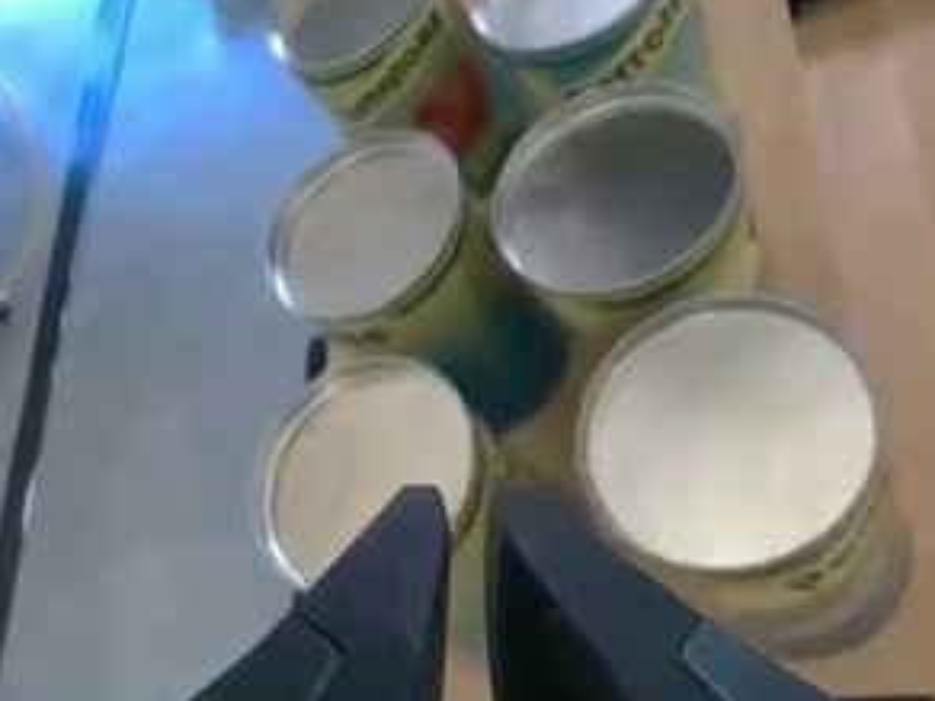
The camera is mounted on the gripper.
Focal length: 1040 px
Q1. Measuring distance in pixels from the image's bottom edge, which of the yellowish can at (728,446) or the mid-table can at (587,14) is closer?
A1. the yellowish can

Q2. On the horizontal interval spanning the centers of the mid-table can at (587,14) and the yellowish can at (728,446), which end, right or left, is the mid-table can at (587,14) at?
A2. left

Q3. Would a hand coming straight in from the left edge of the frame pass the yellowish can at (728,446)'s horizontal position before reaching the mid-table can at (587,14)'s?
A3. no

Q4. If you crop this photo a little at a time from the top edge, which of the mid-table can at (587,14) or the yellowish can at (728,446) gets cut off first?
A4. the mid-table can

